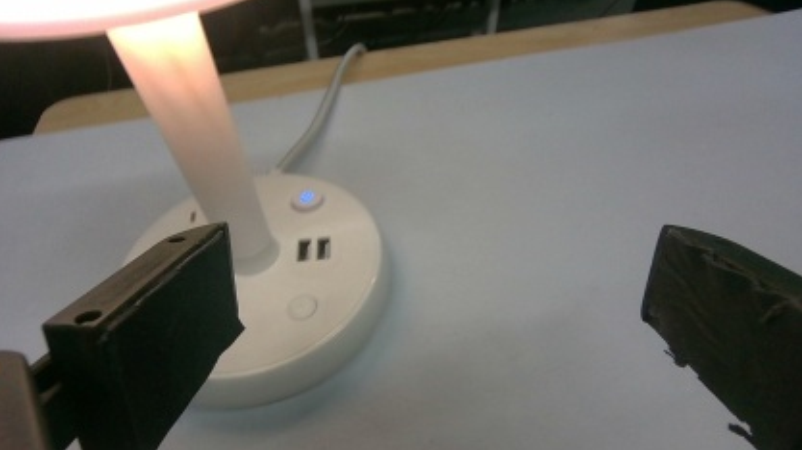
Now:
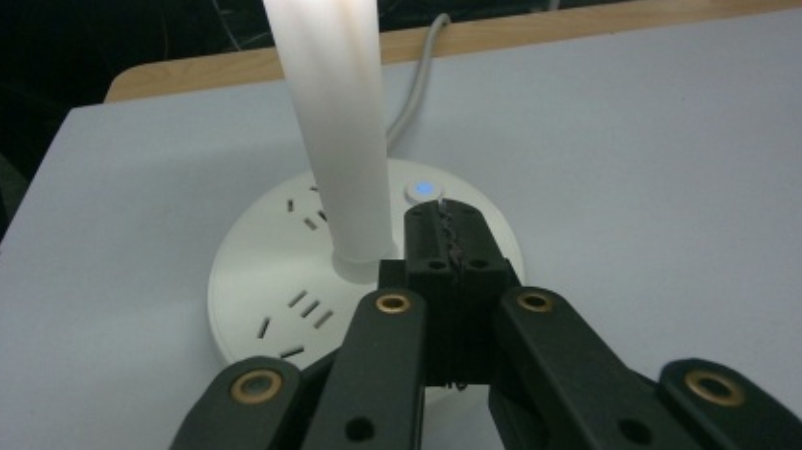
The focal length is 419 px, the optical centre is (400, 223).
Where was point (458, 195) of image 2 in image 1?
[336, 202]
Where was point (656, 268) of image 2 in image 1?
[507, 254]
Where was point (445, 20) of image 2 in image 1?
[359, 49]
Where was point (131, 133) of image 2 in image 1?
[57, 162]
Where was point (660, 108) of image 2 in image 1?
[531, 122]
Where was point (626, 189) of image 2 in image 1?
[492, 191]
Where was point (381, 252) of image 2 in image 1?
[255, 249]
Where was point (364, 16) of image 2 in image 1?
[197, 71]
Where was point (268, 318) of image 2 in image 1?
hidden
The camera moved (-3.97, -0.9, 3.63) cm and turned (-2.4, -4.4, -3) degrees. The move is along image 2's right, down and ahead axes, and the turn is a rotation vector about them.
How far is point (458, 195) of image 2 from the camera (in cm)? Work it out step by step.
Match in image 1: (336, 202)
Lens distortion: small
Corrected for the turn = (336, 202) rotated by (2.4, 4.4, 3) degrees = (370, 182)
Shift in x = 370 - 458 = -88 px
Pixels from centre = 370 - 400 = -30 px
Depth = (focal length * move right - pixels from centre * move ahead) / shift = (419 * (-3.97) - (-30) * 3.63) / (-88) = (-1663.43 - (-108.9)) / (-88) = -1554.53 / (-88) = 17.7 cm
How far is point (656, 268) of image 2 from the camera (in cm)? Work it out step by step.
Match in image 1: (507, 254)
Lens distortion: small
Corrected for the turn = (507, 254) rotated by (2.4, 4.4, 3) degrees = (540, 243)
Shift in x = 540 - 656 = -116 px
Pixels from centre = 540 - 400 = 140 px
Depth = (focal length * move right - pixels from centre * move ahead) / shift = (419 * (-3.97) - 140 * 3.63) / (-116) = (-1663.43 - 508.2) / (-116) = -2171.63 / (-116) = 18.7 cm
